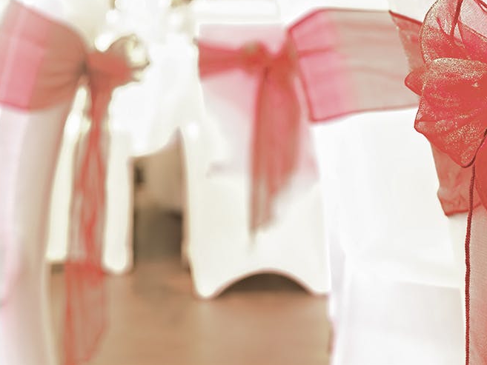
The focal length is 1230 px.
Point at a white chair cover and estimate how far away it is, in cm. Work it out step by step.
Pixel: (232, 192)
Edge pixels: (236, 12), (261, 272)
Size in pixels = sqrt((261 - 236)**2 + (272 - 12)**2) = 261 px
Actual size ~ 71.2 cm
Distance from the camera = focal length * actual size / size in pixels = 1230 * 71.2 / 261 = 335.5 cm
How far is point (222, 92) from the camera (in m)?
3.252
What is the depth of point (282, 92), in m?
3.233
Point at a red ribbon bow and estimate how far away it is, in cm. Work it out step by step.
Pixel: (265, 116)
Edge pixels: (250, 42), (270, 220)
Size in pixels = sqrt((270 - 250)**2 + (220 - 42)**2) = 179 px
Actual size ~ 47.2 cm
Distance from the camera = focal length * actual size / size in pixels = 1230 * 47.2 / 179 = 324.3 cm
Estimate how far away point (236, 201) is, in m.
3.350
